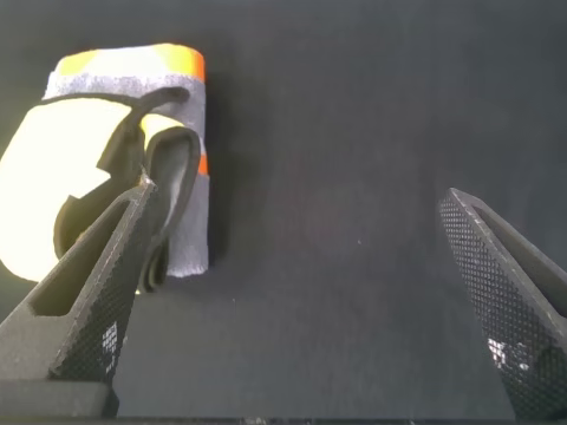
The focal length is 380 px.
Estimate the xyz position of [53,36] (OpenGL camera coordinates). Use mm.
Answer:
(-240, 184, -391)

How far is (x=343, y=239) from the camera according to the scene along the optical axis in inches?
13.04

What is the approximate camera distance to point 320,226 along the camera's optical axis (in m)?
0.336

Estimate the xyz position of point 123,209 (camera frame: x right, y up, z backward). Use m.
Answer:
(-0.047, 0.001, -0.110)

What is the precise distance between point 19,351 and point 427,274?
0.985 feet

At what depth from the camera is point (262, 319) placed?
1.114 ft

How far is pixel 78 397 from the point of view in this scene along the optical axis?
0.061m

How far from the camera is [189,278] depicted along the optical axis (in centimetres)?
35.4

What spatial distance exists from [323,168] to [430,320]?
0.507 feet

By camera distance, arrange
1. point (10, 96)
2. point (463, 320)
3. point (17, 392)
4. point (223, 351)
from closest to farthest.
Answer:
point (17, 392) < point (463, 320) < point (223, 351) < point (10, 96)

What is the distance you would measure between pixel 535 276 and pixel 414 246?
23.1 centimetres

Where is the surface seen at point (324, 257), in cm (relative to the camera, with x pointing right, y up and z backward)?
(3.5, -3.9, -33.3)

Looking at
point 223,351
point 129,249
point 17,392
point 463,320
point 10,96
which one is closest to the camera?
point 17,392

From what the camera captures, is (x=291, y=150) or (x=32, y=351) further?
(x=291, y=150)

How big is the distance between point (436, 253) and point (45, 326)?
29.8 centimetres

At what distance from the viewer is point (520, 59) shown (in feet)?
1.022

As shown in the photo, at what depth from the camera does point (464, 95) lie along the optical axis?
318mm

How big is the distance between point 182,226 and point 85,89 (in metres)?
0.151

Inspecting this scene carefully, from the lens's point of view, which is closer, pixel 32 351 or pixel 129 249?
pixel 32 351

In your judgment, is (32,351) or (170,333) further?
(170,333)

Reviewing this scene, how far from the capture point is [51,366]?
6.6 cm

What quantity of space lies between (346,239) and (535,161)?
0.524 feet

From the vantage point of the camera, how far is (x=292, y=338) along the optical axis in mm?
334
